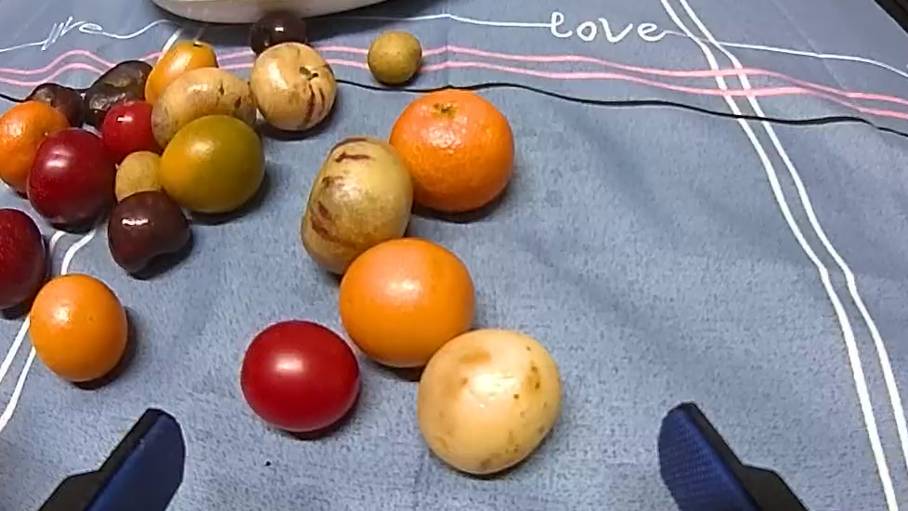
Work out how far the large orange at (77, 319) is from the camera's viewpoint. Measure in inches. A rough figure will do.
Roughly 6 inches
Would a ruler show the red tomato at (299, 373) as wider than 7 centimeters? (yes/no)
No
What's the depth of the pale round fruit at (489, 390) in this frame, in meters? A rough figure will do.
Roughly 0.13 meters
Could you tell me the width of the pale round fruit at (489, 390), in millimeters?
Roughly 36 millimeters
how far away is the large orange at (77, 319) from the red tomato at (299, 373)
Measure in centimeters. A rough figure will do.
Roughly 8 centimeters
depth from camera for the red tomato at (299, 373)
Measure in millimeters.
Roughly 147 millimeters
